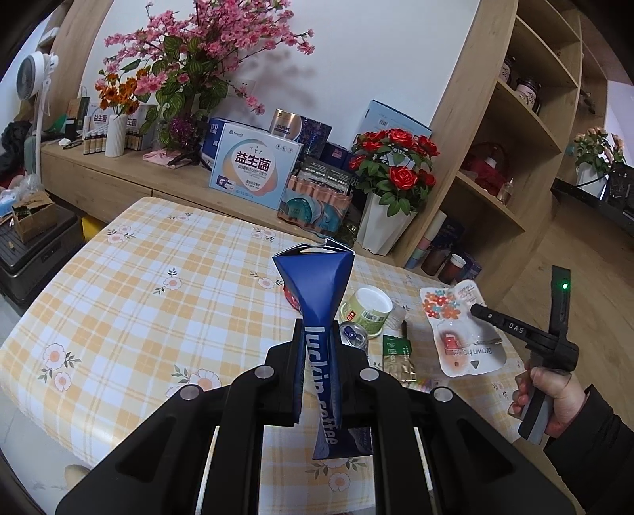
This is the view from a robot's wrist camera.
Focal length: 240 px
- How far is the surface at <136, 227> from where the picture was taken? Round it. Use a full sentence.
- The surface at <136, 227> is at a depth of 16 inches.
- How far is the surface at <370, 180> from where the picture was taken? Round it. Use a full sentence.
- The surface at <370, 180> is at a depth of 27 inches.
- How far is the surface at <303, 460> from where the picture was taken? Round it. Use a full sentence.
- The surface at <303, 460> is at a depth of 8 inches.
